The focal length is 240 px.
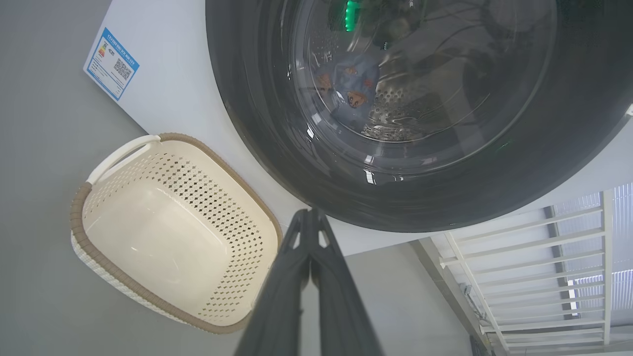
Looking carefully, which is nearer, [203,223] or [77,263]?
[77,263]

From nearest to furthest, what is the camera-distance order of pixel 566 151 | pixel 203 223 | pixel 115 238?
pixel 566 151
pixel 115 238
pixel 203 223

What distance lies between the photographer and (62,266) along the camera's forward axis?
0.31m

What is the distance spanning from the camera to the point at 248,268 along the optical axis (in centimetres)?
46.1

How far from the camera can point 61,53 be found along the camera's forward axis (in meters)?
0.40

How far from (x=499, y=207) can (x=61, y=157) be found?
2.105 feet

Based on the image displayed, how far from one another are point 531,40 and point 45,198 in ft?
2.09

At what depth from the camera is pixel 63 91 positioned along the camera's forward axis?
1.252ft

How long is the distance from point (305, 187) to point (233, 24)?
9.21 inches

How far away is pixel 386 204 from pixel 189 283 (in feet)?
1.24

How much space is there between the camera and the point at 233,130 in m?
0.40

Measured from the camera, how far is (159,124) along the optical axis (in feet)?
1.41

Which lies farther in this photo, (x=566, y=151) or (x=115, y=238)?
(x=115, y=238)

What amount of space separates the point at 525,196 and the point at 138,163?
547mm

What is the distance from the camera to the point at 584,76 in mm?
230

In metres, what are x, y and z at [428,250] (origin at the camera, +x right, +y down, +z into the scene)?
(0.693, 0.490, 1.500)

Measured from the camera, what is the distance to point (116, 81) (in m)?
0.39

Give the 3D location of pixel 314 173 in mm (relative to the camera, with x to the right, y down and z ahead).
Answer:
(-2, 2, 373)

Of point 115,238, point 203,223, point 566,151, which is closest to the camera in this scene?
point 566,151

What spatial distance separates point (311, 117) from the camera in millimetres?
370

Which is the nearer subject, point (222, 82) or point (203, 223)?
point (222, 82)

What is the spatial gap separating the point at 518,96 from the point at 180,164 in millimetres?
506

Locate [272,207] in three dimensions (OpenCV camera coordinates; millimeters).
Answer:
(-88, 72, 494)
